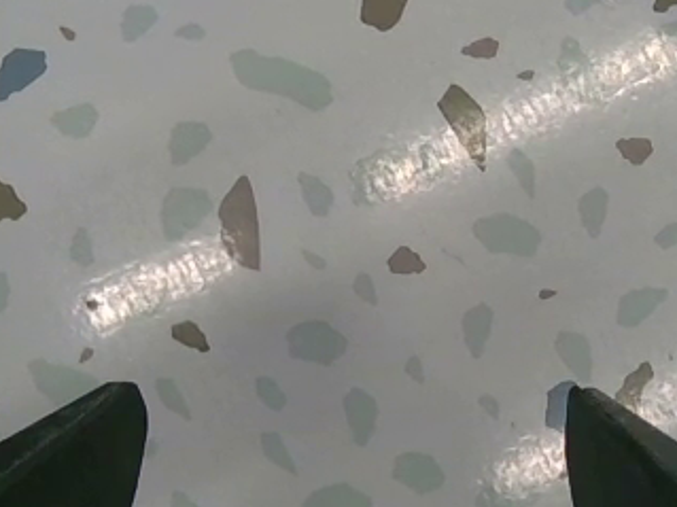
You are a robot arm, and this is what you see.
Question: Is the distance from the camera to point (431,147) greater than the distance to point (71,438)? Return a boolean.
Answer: true

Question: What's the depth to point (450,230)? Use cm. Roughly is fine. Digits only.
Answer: 25

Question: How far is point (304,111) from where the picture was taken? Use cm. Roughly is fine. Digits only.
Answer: 25

